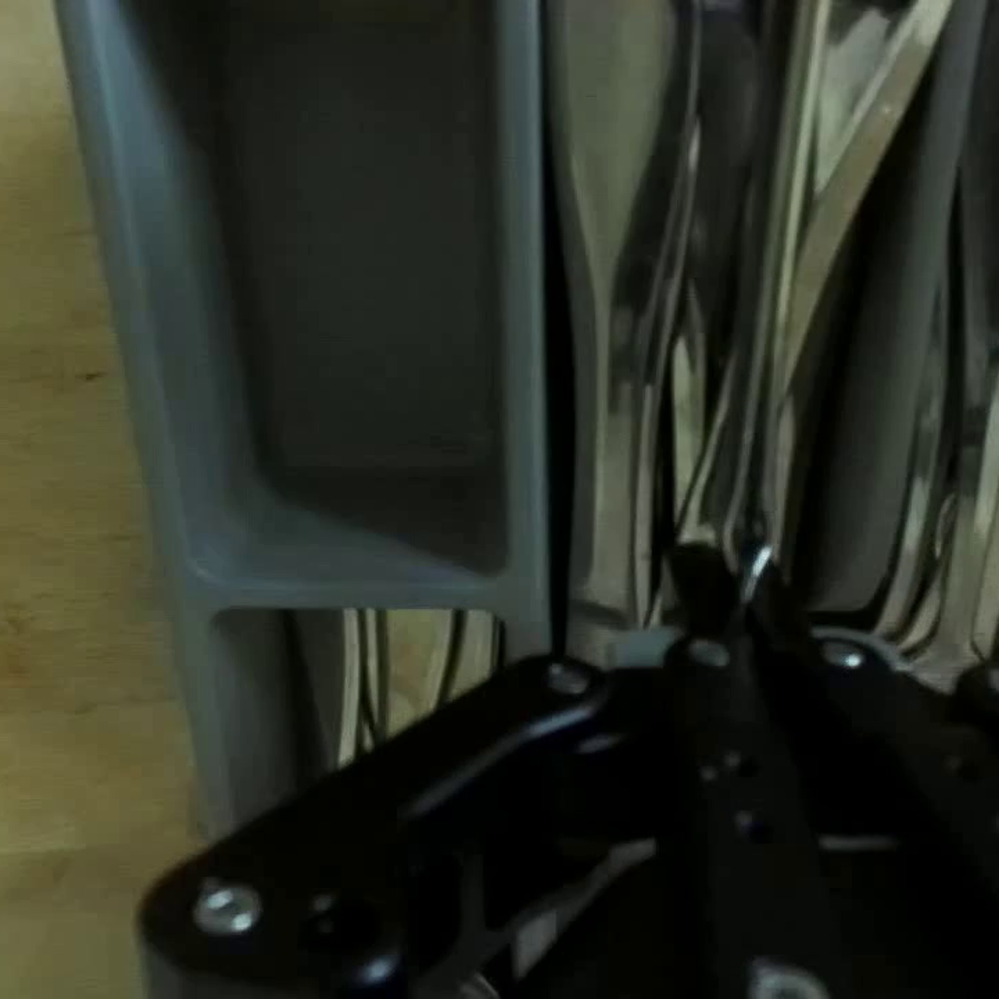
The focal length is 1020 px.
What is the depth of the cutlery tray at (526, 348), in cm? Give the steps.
Physical span ~ 7.5 cm
Edges: (133, 418), (547, 340)
Apparent span = sqrt((547 - 133)**2 + (418 - 340)**2) = 421 px
Distance from the camera = focal length * physical span / apparent span = 1020 * 7.5 / 421 = 18.2 cm
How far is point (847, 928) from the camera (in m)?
0.08
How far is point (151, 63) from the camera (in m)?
0.17
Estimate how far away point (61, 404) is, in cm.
22.6
